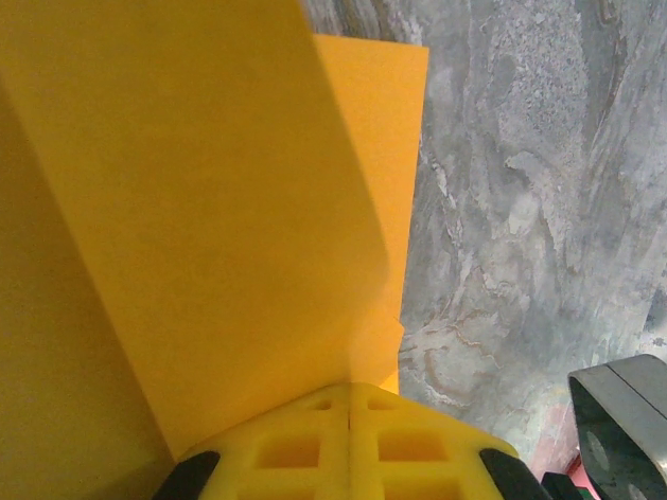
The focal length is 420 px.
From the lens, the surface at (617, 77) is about 7 inches away.
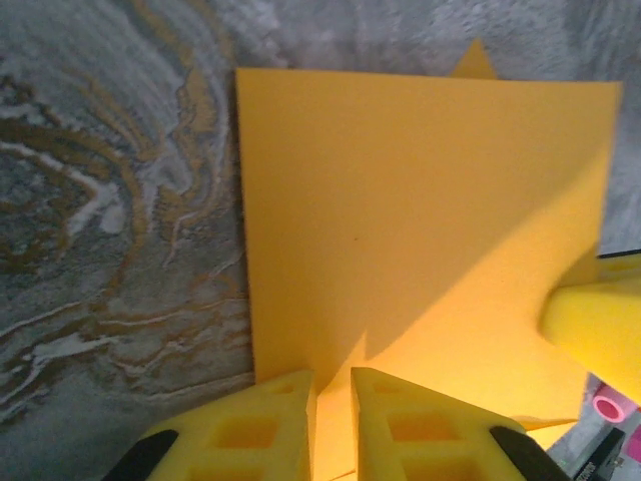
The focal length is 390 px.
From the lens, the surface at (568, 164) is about 4 inches away.
